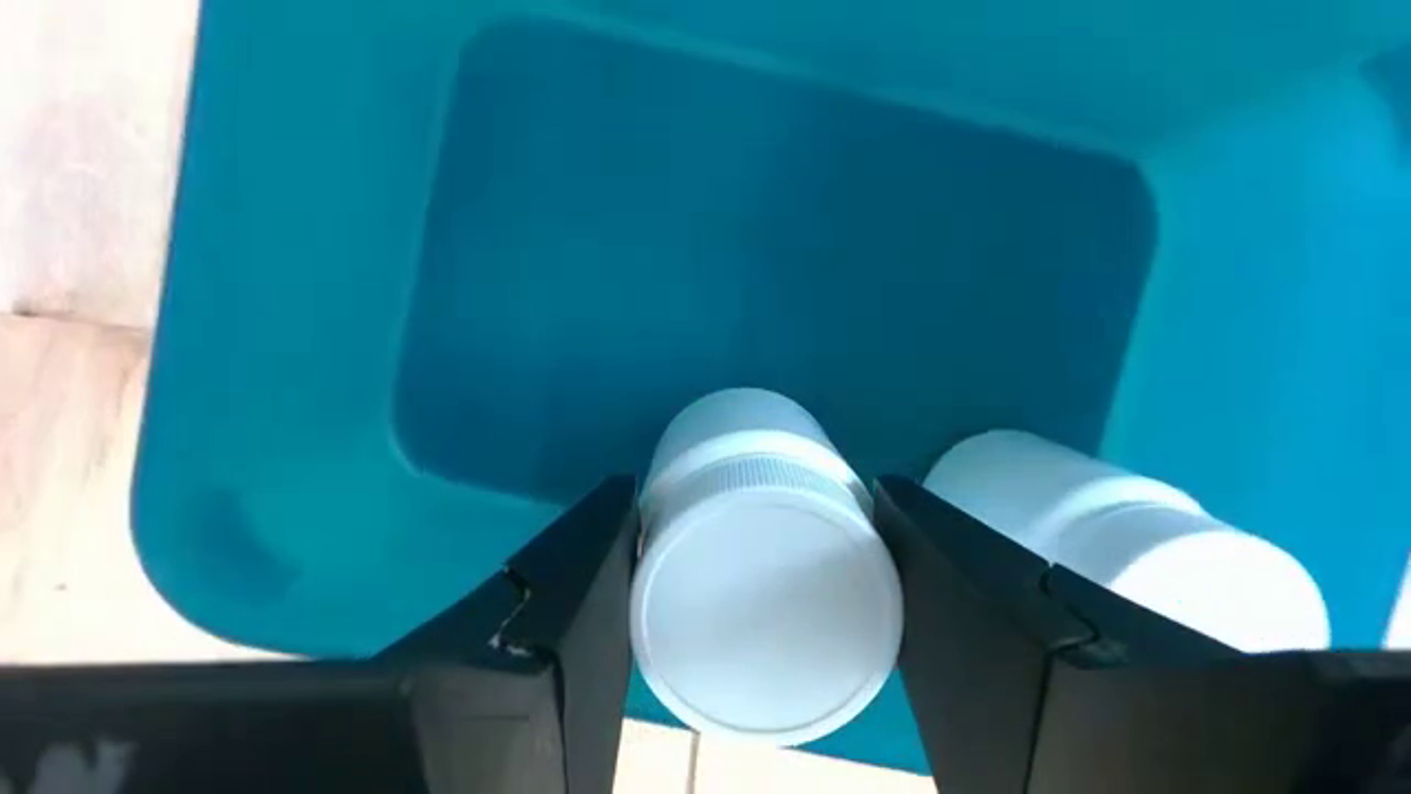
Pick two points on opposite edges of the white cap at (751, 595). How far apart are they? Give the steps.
Real span ≈ 3.3 cm
Opposite edges: (637, 576), (900, 622)
Apparent span = √((900 − 637)² + (622 − 576)²) = 267 px
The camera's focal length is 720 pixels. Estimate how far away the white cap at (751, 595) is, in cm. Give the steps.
Distance from the camera = focal length × real span ÷ apparent span = 720 × 3.3 ÷ 267 = 8.9 cm
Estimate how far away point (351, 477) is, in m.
0.145
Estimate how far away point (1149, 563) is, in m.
0.098
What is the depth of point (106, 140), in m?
0.155
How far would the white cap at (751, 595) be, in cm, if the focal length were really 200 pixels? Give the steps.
Distance from the camera = focal length × real span ÷ apparent span = 200 × 3.3 ÷ 267 = 2.5 cm
